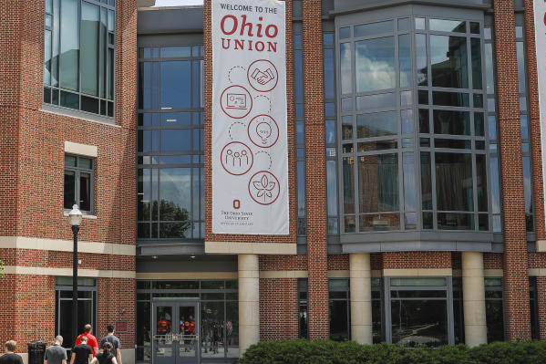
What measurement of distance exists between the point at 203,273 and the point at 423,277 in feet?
27.2

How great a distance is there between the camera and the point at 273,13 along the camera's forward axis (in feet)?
96.7

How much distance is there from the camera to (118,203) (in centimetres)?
2864

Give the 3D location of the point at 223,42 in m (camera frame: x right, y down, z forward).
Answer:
(-1.83, -5.18, 28.88)

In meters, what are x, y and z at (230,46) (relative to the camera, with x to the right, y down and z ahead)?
(-1.60, -5.01, 28.90)

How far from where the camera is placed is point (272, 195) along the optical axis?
28537mm

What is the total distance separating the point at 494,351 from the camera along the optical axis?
86.0ft

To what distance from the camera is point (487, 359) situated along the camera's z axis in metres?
26.1

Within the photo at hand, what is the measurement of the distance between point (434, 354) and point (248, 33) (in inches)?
521

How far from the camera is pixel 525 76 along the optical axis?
29293 millimetres

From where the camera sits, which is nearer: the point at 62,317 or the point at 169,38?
the point at 62,317

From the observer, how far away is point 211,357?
29214 mm

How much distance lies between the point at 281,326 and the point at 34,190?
1001 centimetres

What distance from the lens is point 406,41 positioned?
28.3 meters

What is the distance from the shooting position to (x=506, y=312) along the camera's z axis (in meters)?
28.2

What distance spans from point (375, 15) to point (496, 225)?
8.81 meters

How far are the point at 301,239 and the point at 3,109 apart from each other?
11.4 m

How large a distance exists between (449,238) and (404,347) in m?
4.07

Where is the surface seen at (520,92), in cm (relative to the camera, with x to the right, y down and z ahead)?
(915, -332, 2924)
